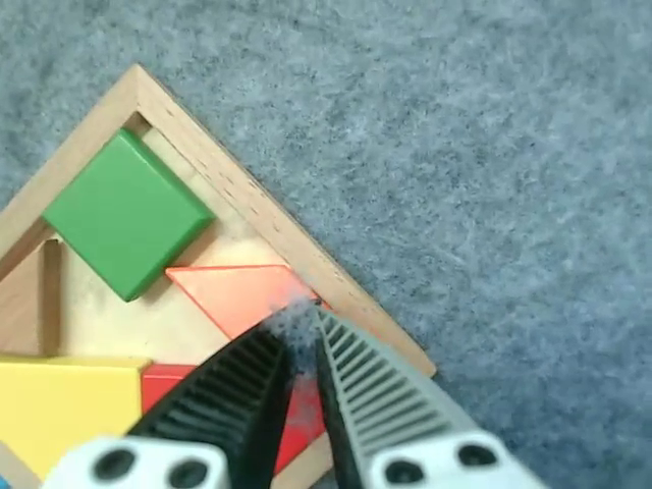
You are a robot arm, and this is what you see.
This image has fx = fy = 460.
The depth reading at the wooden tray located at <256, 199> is 0.13 metres.
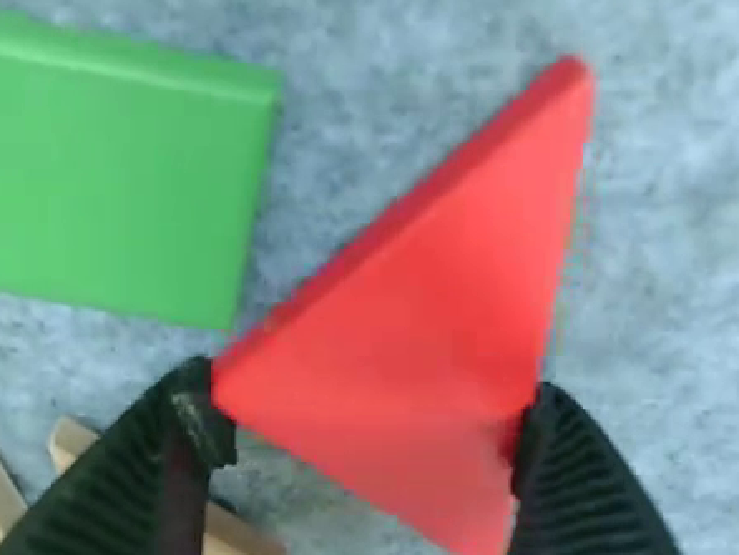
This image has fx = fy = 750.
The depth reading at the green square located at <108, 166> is 0.08 metres.
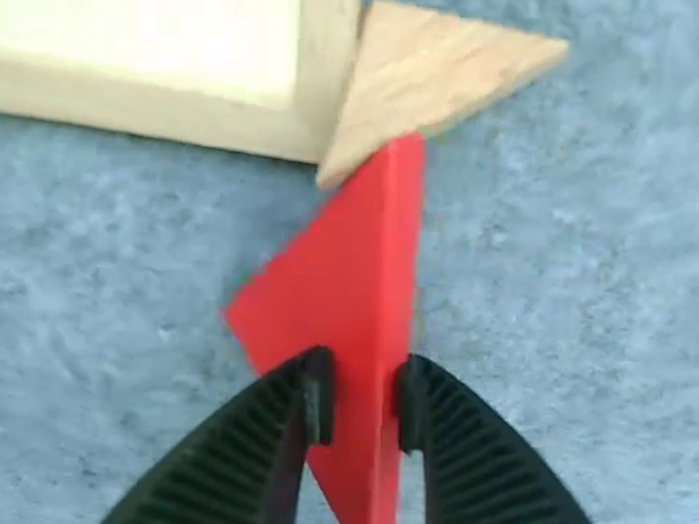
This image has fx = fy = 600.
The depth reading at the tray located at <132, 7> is 0.11 metres.
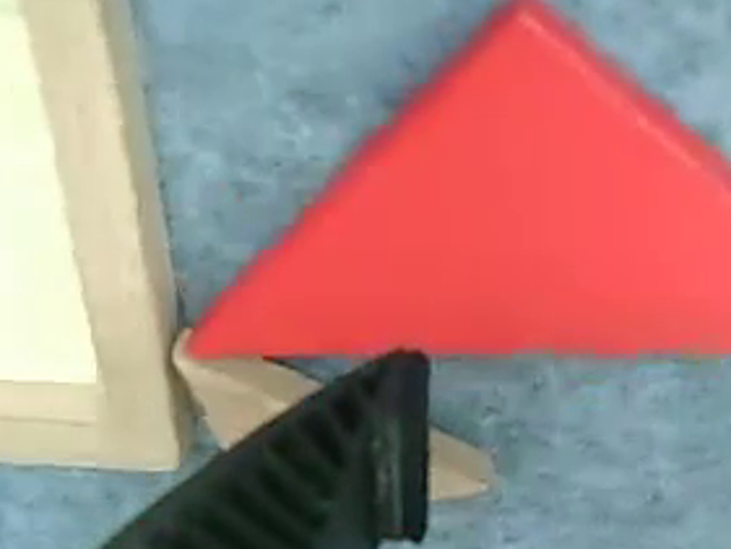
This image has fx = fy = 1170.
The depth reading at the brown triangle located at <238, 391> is 0.17 metres.
